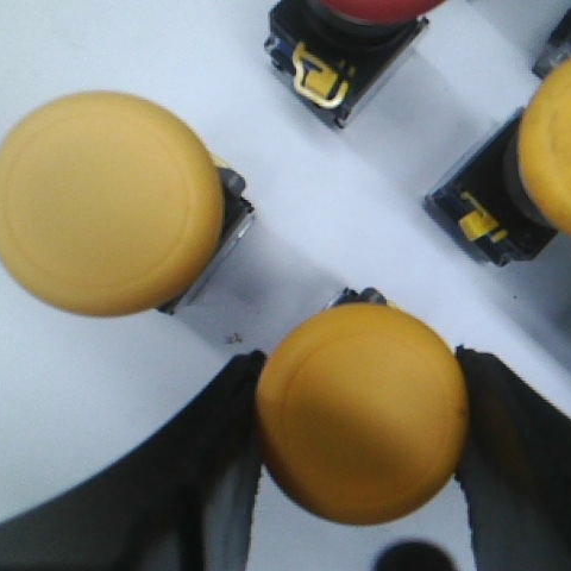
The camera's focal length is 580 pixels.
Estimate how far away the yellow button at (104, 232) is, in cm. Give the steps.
True size ≈ 3.7 cm
Opposite edges: (104, 92), (104, 314)
Size in pixels = 314 - 92 = 222 px
Distance = focal length · true size / size in pixels = 580 · 3.7 / 222 = 9.7 cm
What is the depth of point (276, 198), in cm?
17.6
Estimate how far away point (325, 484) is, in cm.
9.9
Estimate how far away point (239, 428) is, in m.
0.098
